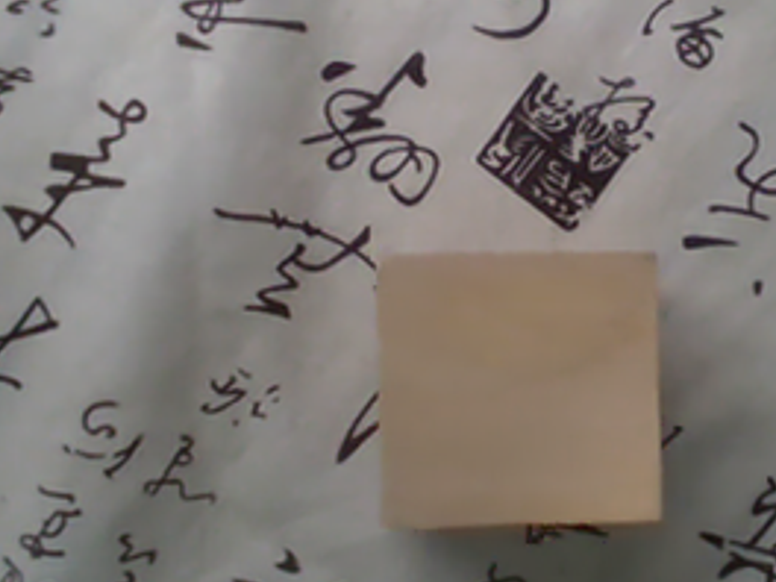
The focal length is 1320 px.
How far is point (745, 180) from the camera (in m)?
0.343
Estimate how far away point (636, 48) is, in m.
0.340
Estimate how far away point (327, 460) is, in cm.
33.5
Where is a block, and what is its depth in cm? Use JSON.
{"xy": [518, 330], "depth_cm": 28.2}
